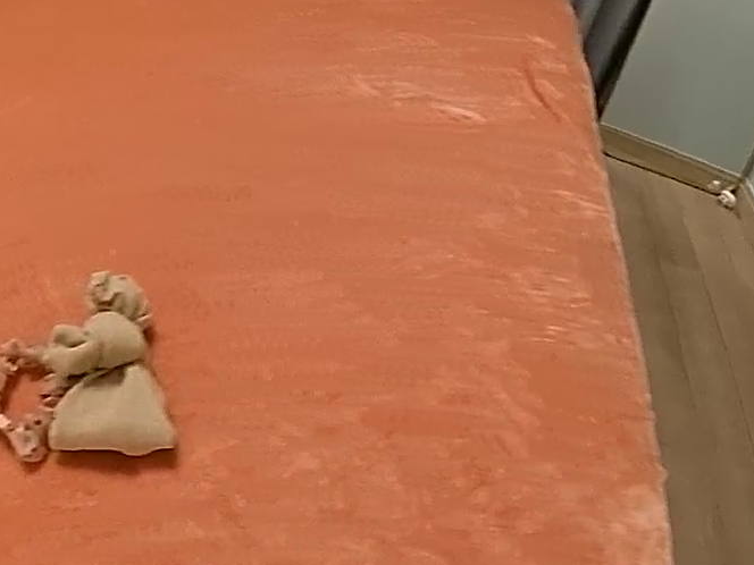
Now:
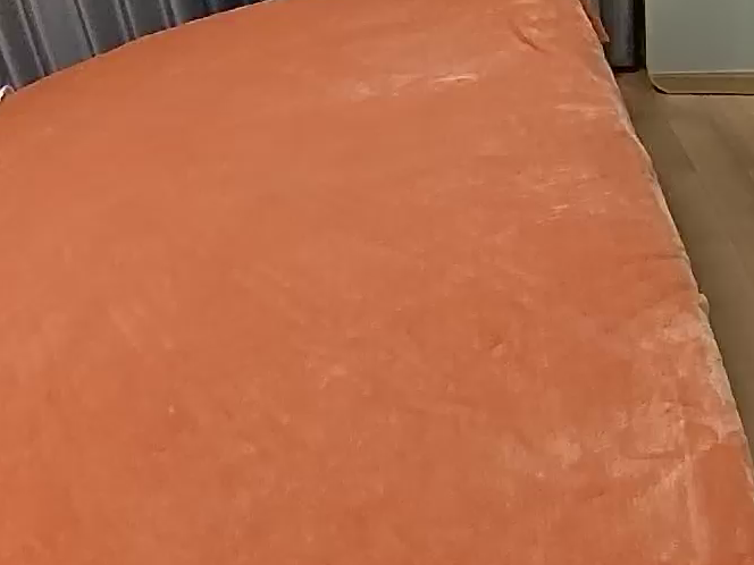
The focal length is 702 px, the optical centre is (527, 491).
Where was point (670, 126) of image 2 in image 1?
hidden
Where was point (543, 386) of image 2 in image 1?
[521, 553]
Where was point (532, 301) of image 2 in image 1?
[517, 441]
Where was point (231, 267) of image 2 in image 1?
[190, 266]
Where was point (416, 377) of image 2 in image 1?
[393, 501]
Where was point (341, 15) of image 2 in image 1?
out of view
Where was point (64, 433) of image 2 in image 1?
out of view
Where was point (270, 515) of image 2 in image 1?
out of view
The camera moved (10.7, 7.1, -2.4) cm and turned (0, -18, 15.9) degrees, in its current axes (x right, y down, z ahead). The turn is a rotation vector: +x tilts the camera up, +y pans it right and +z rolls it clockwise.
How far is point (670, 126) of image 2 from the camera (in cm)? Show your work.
Same point in image 1: hidden, so can't triangulate
Depth by eye ≈ 161.5 cm
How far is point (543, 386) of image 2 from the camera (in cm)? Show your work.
Same point in image 1: (521, 553)
Lens distortion: small
Without the rotation = (521, 553) rotated by (0, 18, -15.9) degrees = (764, 524)
Parallax in x = 764 − 543 = 221 px
Pixels from centre = 764 − 527 = 237 px
Depth = (focal length × move right − pixels from centre × move ahead) ÷ parallax = (702 × 10.7 − 237 × (-2.4)) ÷ 221 = (7511.4 − (-568.8)) ÷ 221 = 8080.2 ÷ 221 = 36.6 cm
